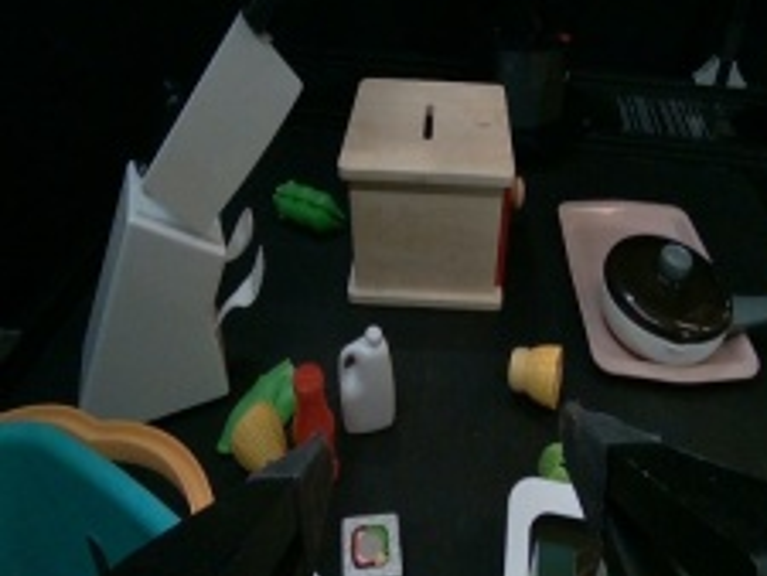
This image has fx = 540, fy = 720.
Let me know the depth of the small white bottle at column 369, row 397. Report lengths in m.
Somewhere near 0.391 meters.
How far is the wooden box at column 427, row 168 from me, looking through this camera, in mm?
433 millimeters, roughly.
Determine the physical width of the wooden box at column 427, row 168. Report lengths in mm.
That'd be about 128 millimeters.
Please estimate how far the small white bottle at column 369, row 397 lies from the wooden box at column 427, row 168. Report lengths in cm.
roughly 14.9 centimeters
